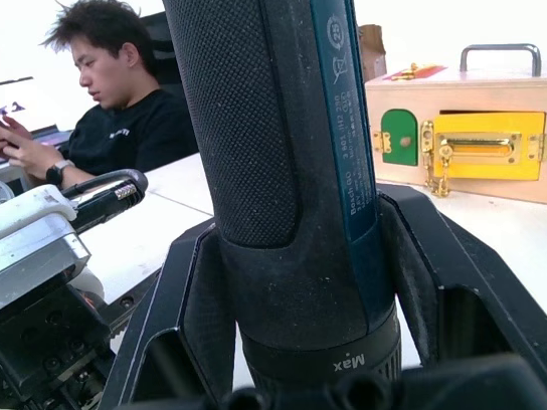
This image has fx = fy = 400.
**Question:** Can you tell how far point (116, 43) is from the camera?
(A) 98.7 centimetres
(B) 69.4 centimetres
**Answer:** A

**Question:** Estimate the extra distance from the camera to point (143, 90) compared with point (494, 151).
(A) 128.7 centimetres
(B) 241.5 centimetres
(C) 68.6 centimetres
**Answer:** C

**Question:** what is distance of point (89, 211) to the camera
(A) 6.9 centimetres
(B) 13.4 centimetres
**Answer:** B

**Question:** I'd like to know which is nearer the camera: point (507, 128) or point (190, 50).
(A) point (190, 50)
(B) point (507, 128)
**Answer:** A

**Question:** Determine whether point (93, 367) is positioned at a distance of less than 20 centimetres from the camera.
(A) Yes
(B) No
**Answer:** A

**Question:** Estimate how far point (494, 151) lies from point (93, 367) in the physical scene.
(A) 19.9 centimetres
(B) 39.9 centimetres
**Answer:** B

**Question:** How much is the distance from point (190, 50) to point (116, 43)?
(A) 43.7 centimetres
(B) 107.3 centimetres
(C) 27.9 centimetres
(D) 68.5 centimetres
**Answer:** B

